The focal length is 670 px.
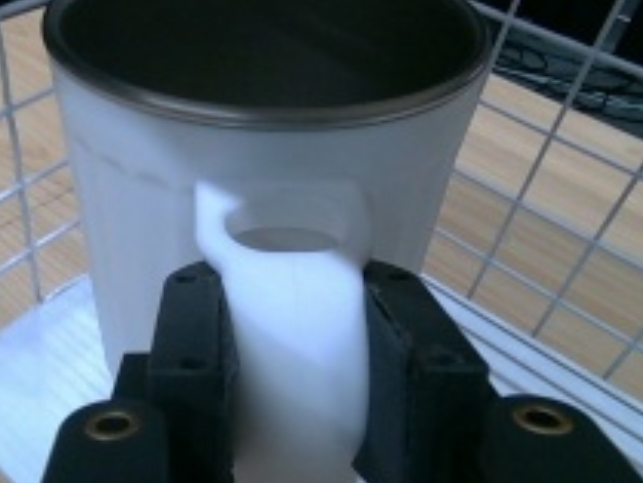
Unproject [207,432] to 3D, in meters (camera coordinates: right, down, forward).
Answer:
(-0.012, 0.020, 0.068)

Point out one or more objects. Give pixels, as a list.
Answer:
- white mug [266, 155]

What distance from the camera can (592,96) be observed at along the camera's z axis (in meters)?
1.826

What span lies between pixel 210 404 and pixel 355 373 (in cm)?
2.1

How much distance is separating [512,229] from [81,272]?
18.7 cm

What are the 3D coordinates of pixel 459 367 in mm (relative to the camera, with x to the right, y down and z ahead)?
(14, 13, 70)

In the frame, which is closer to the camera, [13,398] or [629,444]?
[13,398]

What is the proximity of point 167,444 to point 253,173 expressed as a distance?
40mm

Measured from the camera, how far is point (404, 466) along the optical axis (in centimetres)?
7.4

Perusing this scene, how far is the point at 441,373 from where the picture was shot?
7.0 centimetres

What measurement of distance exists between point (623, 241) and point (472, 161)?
7.7 centimetres

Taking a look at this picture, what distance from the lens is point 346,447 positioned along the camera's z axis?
0.084 m

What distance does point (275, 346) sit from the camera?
3.11 inches

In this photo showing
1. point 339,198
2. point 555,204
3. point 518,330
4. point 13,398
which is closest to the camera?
point 339,198

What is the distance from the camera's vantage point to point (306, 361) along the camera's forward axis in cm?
7.9

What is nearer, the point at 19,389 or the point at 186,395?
the point at 186,395

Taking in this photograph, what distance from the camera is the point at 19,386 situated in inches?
7.47

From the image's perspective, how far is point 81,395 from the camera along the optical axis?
0.192 metres
